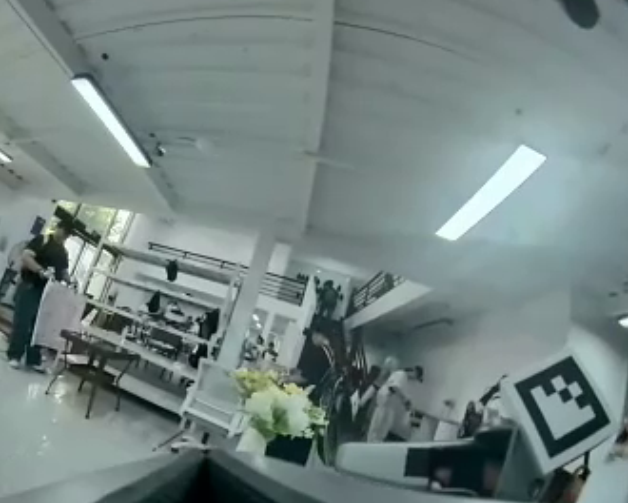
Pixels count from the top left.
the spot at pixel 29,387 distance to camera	4.8 feet
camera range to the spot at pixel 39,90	6.3 feet
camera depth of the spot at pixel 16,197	10.1 feet
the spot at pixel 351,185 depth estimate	10.0 feet
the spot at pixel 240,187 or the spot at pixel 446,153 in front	the spot at pixel 446,153
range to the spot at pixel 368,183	9.7 feet
